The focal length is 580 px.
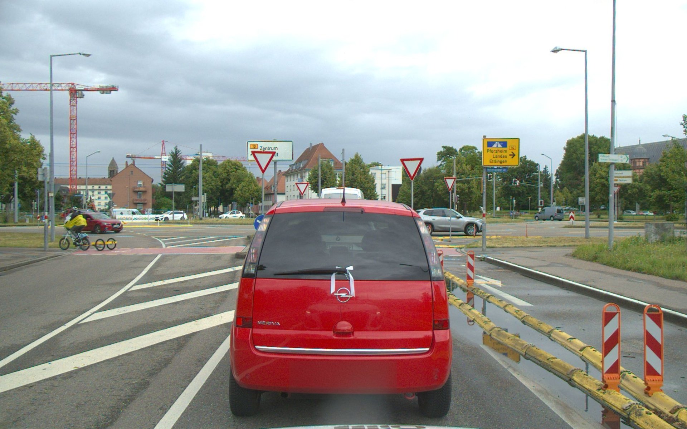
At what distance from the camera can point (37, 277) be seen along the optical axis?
50.0ft

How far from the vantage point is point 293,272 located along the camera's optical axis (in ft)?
12.8

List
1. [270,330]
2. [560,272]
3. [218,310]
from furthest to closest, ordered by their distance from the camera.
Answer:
1. [560,272]
2. [218,310]
3. [270,330]

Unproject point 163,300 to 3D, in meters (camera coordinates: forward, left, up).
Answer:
(10.31, 3.32, -1.52)

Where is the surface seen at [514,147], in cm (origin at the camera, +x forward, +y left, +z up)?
(2337, -668, 245)

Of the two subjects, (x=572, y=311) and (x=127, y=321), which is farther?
(x=572, y=311)

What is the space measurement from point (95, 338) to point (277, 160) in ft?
53.3

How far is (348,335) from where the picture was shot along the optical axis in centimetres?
390

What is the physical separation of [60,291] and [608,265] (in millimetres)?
13452

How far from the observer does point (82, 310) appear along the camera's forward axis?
30.8ft

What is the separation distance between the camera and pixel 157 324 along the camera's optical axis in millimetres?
8010

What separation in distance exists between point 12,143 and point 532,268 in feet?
97.5

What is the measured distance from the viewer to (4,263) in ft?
60.2

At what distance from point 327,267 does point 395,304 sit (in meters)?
0.52

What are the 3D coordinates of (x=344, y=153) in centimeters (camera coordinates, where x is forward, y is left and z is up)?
(7411, 67, 699)

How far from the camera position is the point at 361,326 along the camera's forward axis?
3.87 meters

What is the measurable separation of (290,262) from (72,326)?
18.5 ft

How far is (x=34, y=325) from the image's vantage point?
823 cm

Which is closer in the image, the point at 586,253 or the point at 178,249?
the point at 586,253

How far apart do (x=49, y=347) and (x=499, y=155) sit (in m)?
19.5

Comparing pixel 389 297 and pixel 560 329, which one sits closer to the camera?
pixel 389 297

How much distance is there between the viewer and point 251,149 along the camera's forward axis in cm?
2295

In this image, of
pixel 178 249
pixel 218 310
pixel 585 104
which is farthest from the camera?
pixel 585 104
